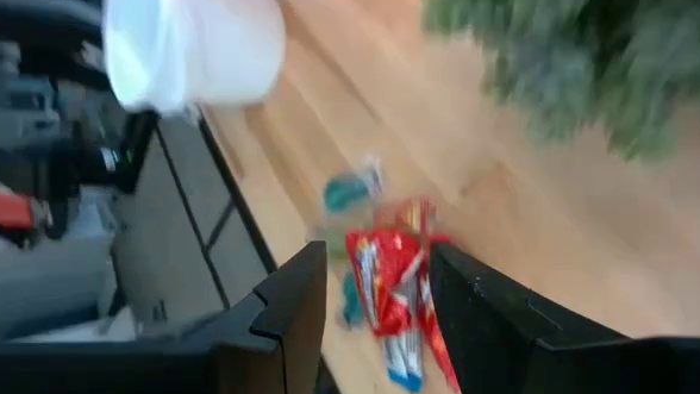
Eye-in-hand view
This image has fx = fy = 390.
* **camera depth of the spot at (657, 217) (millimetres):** 170
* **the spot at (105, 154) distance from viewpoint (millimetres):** 636
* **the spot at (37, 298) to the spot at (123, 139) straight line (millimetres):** 3676
